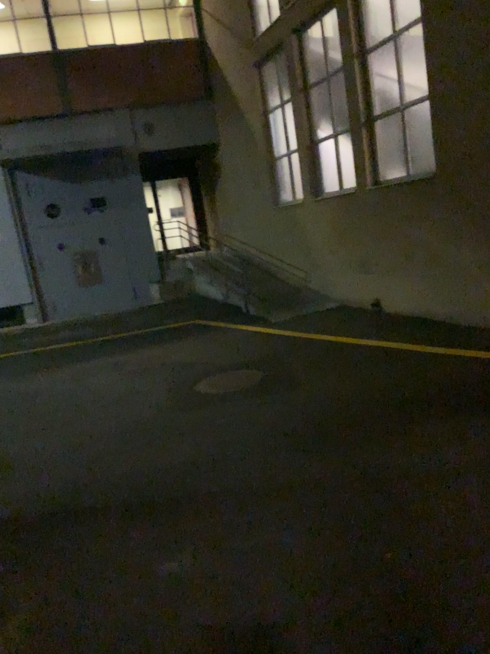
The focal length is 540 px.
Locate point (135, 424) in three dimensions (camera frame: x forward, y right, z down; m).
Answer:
(4.85, -0.97, 0.93)

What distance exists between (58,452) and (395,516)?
2.83 m

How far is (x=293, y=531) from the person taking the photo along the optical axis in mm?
2719

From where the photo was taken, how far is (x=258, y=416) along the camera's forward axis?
4500mm

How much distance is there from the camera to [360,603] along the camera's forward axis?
7.02 ft

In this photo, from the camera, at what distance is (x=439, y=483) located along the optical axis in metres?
2.96

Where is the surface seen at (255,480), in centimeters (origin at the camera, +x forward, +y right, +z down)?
(336, 7, 99)

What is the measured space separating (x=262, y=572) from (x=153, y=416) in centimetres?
271

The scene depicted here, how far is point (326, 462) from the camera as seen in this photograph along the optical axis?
3436mm

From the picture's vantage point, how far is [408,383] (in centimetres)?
466

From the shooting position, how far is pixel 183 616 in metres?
2.24

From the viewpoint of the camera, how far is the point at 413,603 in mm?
2098

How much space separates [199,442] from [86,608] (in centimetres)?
183

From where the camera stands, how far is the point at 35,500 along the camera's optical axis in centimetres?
355

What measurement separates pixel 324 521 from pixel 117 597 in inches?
41.5

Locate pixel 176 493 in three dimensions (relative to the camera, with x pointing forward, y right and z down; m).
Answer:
(3.37, -0.42, 1.08)
